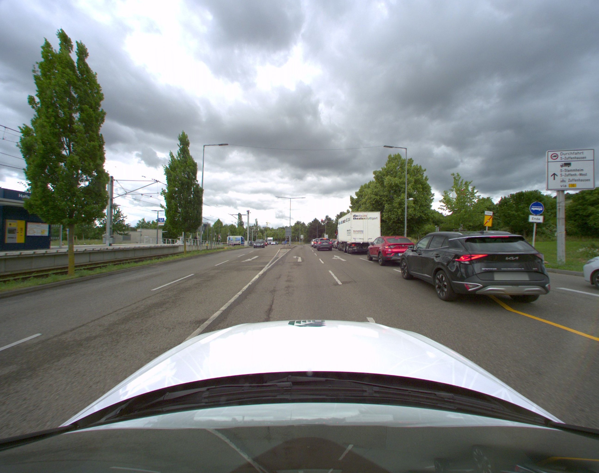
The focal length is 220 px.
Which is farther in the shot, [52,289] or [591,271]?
[52,289]

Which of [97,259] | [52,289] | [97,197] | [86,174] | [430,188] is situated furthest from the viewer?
[430,188]

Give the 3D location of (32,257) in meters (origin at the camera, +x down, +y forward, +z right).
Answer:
(1.25, 12.82, -15.54)

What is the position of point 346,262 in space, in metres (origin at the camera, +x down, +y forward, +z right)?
(1.61, 13.18, 2.49)

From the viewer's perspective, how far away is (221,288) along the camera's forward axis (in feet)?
22.5

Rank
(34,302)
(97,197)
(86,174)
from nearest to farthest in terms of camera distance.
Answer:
(34,302) → (86,174) → (97,197)

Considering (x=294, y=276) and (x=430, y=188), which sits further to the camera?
(x=430, y=188)

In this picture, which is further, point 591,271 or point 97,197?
point 97,197

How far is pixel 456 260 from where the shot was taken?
482 centimetres

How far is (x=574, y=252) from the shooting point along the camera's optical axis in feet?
77.8

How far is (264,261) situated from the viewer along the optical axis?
1485cm

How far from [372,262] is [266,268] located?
6.29 meters

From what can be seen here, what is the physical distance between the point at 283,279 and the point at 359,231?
12398mm

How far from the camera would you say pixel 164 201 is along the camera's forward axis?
18879mm

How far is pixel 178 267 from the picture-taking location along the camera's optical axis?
1202 centimetres

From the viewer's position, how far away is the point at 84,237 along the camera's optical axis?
43217 mm

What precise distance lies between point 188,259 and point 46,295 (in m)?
10.3

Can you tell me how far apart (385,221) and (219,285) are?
27.3 metres

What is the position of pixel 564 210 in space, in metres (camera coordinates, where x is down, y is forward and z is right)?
(-5.19, 48.59, 56.58)

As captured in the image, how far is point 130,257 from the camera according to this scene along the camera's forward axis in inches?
808

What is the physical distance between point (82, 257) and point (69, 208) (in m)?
10.1

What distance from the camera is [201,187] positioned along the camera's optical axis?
67.4ft

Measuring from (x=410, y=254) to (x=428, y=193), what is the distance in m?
26.8
